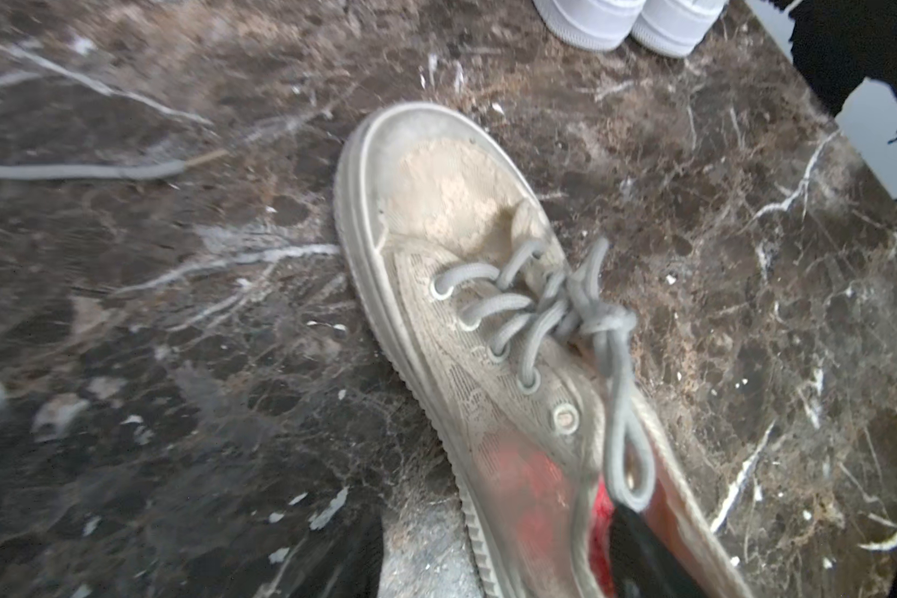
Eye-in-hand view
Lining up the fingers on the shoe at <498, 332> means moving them 0.2 cm right and 2.7 cm up.
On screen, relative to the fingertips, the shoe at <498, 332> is higher.
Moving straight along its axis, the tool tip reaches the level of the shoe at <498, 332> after 4.7 cm.
